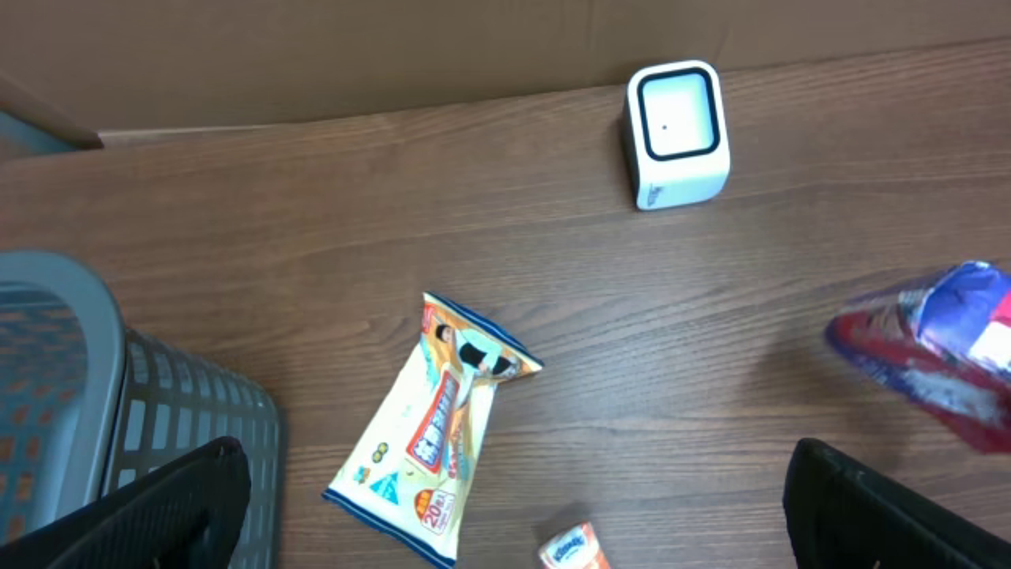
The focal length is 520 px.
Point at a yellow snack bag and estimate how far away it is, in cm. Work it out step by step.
Position in the image: (405, 474)
Endpoints: (387, 531), (492, 324)
Apparent size = sqrt((492 - 387)^2 + (531 - 324)^2) = 232 px
Actual size ≈ 20.8 cm
Depth = focal length * actual size / apparent size = 520 * 20.8 / 232 = 46.6 cm
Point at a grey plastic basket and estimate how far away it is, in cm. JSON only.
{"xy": [114, 402], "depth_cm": 24.8}
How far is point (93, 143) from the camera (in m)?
0.71
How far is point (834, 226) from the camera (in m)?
0.53
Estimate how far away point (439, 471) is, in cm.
45.8
